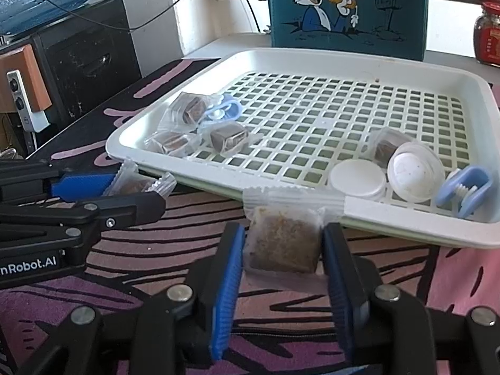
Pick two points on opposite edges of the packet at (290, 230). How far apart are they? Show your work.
Real size ~ 4.1 cm
Edge pixels: (285, 290), (294, 187)
Size in the image = sqrt((294 - 285)**2 + (290 - 187)**2) = 103 px
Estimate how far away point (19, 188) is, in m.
0.147
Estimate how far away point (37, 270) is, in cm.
9.3
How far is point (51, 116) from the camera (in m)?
0.424
